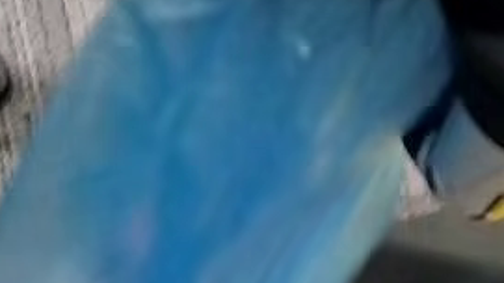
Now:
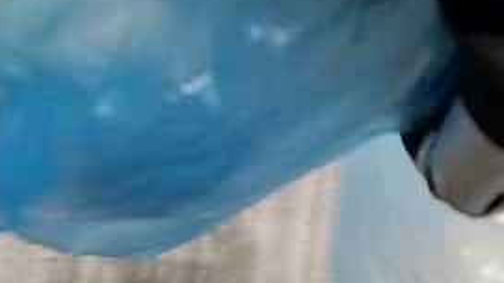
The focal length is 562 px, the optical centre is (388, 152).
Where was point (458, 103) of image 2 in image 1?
on the gripper
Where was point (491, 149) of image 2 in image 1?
on the gripper
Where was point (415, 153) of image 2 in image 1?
on the gripper
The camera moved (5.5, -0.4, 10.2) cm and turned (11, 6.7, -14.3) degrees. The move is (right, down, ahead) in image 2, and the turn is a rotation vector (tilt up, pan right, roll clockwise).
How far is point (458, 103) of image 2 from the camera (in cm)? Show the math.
Match in image 1: it moves with the camera, so can't triangulate
Estimated depth ≈ 8.9 cm
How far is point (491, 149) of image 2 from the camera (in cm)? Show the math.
Match in image 1: it moves with the camera, so can't triangulate
Estimated depth ≈ 8.6 cm
